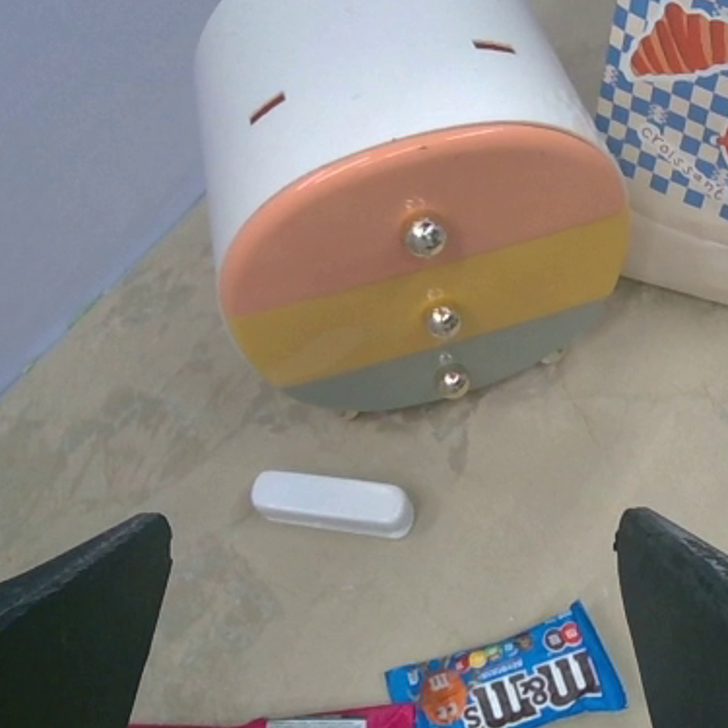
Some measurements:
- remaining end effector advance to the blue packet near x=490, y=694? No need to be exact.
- 0.09 m forward.
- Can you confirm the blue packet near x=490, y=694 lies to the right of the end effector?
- Yes
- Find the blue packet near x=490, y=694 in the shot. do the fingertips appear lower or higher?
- Higher.
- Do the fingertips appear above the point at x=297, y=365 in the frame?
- No.
